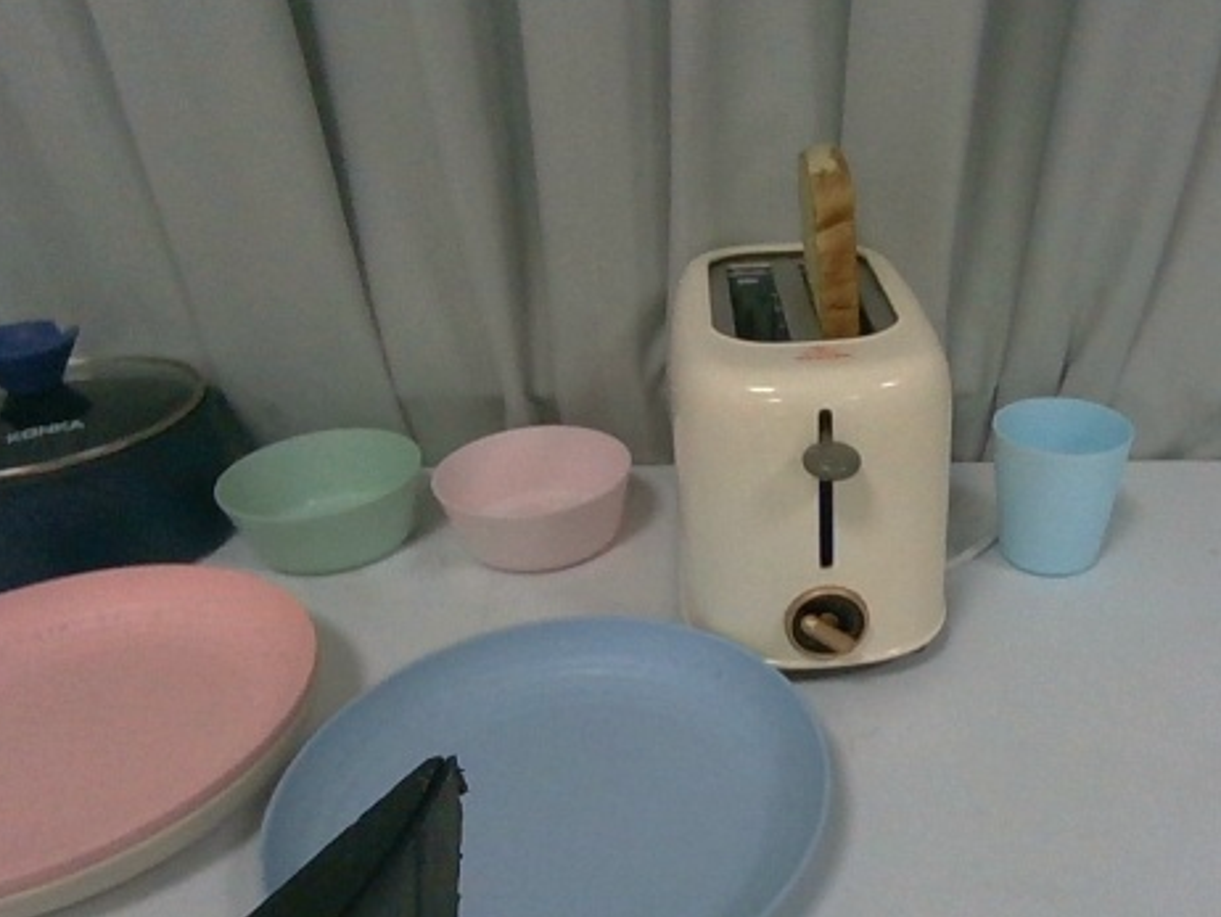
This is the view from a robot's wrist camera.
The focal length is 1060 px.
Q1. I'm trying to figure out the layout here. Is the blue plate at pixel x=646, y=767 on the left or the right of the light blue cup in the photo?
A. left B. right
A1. A

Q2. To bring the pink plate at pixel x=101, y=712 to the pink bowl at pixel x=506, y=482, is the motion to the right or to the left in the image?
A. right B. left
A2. A

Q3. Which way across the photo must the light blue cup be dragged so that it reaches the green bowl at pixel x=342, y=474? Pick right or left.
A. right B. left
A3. B

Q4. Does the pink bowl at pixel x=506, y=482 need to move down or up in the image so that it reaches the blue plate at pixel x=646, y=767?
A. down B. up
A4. A

